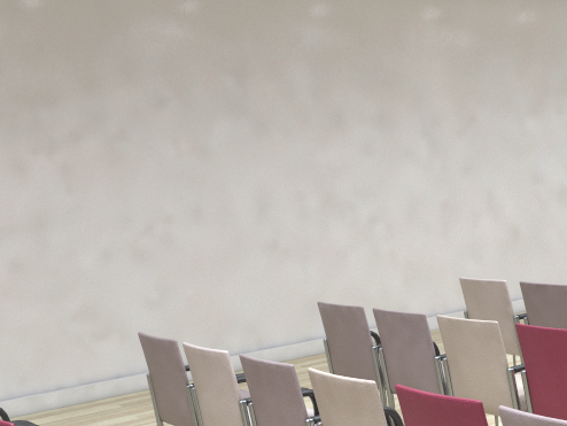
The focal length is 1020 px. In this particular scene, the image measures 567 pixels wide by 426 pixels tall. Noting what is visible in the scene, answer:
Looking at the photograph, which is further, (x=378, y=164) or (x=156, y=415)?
(x=378, y=164)

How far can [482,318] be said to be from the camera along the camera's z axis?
6922 millimetres

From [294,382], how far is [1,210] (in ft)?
13.7

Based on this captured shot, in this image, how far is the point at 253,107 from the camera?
9119mm

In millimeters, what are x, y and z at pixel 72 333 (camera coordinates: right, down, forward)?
(-1672, 956, 8174)

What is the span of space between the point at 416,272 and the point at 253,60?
2.75 metres

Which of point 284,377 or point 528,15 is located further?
point 528,15

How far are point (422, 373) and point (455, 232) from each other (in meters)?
4.99

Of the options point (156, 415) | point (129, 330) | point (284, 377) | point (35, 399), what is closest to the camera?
point (284, 377)

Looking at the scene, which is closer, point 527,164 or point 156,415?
point 156,415

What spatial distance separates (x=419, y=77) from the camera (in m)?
10.2

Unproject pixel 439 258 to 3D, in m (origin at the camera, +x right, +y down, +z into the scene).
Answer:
(1.59, 0.47, 10.35)

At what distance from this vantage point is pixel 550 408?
4911mm

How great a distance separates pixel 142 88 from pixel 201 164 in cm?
83

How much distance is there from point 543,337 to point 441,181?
5.65 meters

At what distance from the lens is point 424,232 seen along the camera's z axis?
10244 millimetres

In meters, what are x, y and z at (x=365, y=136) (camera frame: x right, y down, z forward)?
(0.80, -0.75, 9.83)

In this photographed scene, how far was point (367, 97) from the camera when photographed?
32.3 feet

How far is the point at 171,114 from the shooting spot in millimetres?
8666

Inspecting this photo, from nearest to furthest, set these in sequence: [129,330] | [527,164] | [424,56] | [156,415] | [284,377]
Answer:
[284,377] < [156,415] < [129,330] < [424,56] < [527,164]

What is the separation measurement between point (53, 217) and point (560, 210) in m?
5.94

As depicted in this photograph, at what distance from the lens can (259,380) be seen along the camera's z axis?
4610 millimetres

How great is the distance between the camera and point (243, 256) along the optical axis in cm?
906
